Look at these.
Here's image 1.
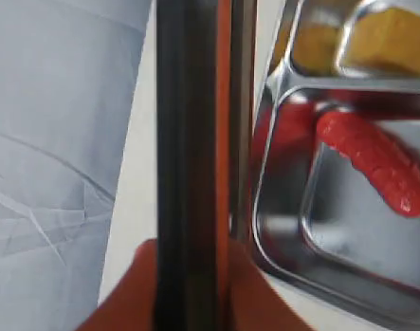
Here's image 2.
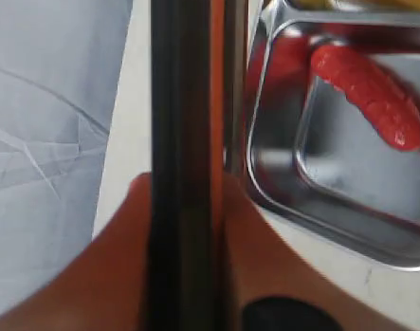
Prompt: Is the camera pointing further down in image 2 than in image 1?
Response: yes

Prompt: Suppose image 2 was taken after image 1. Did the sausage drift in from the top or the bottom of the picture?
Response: the bottom

